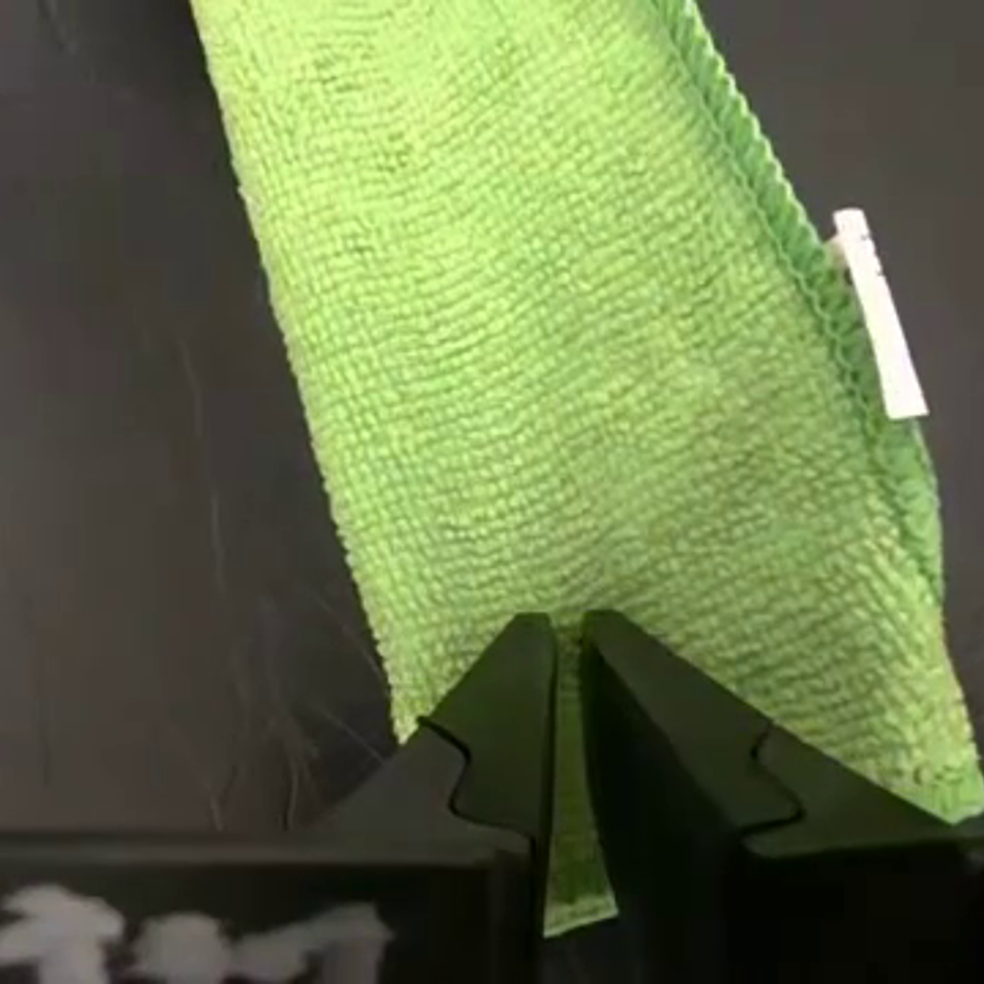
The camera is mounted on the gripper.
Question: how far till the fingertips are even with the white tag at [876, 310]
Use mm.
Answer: 13 mm.

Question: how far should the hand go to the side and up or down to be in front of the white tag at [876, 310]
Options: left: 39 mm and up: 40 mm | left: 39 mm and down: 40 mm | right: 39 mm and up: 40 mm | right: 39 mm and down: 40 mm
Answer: right: 39 mm and up: 40 mm

